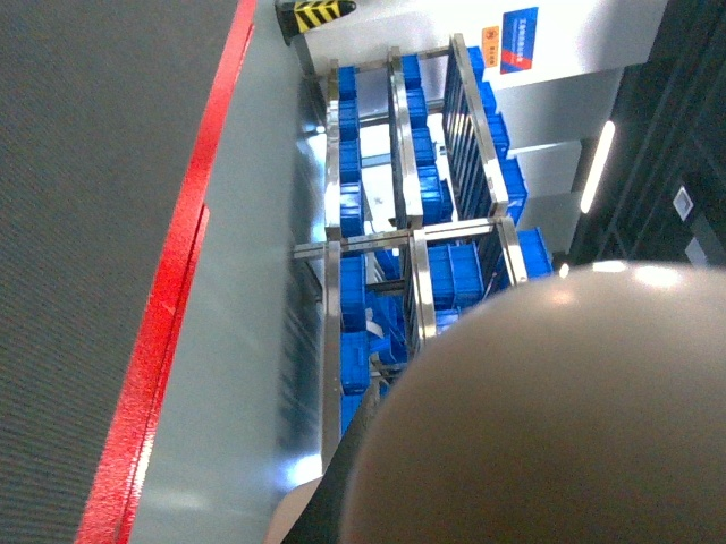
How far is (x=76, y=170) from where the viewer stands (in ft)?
0.662

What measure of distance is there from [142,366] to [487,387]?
22.4 centimetres

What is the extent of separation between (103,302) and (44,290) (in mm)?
31

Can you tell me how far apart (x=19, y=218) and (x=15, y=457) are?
86 mm

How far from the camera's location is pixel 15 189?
0.171 metres

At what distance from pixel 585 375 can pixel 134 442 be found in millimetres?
251

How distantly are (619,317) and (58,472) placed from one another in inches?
7.78

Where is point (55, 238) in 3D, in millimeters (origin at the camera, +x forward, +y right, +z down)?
(185, -130, -18)

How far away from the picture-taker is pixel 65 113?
0.201 metres

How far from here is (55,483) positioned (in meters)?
0.169

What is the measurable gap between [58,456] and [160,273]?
0.121 m

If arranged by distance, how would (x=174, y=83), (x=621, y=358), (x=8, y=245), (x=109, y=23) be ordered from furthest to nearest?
(x=174, y=83)
(x=109, y=23)
(x=8, y=245)
(x=621, y=358)

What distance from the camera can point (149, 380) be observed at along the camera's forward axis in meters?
0.274

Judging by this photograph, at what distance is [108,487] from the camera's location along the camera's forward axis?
0.731ft

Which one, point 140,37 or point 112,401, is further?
point 140,37

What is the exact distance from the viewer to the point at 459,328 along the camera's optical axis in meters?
0.078

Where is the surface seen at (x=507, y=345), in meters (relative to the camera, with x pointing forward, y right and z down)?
(0.069, 0.020, 0.009)

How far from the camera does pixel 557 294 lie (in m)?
0.073

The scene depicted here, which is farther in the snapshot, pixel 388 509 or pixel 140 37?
pixel 140 37

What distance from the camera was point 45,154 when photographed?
0.187 metres

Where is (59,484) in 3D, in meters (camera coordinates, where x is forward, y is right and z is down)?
(0.171, -0.118, 0.076)

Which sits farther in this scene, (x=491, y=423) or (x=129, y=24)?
(x=129, y=24)

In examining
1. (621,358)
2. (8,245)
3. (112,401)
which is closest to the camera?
(621,358)
